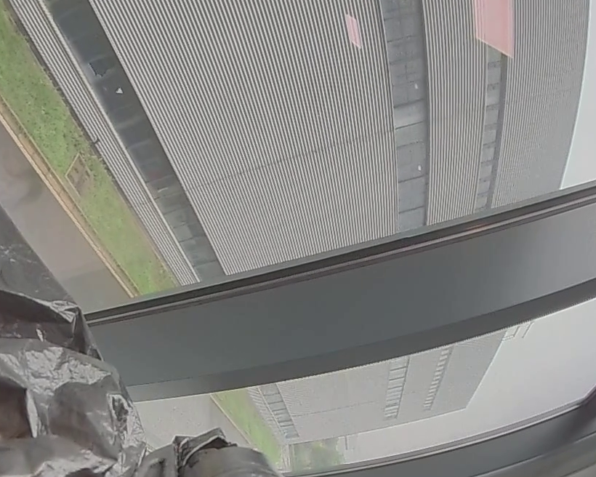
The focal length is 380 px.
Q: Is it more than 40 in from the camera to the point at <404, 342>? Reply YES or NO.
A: NO
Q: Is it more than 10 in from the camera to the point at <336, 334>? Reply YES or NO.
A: YES
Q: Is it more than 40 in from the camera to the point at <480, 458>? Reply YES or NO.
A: YES
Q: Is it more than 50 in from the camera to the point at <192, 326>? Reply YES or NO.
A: NO
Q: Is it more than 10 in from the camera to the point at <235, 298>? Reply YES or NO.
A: YES
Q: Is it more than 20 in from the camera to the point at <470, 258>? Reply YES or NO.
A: YES
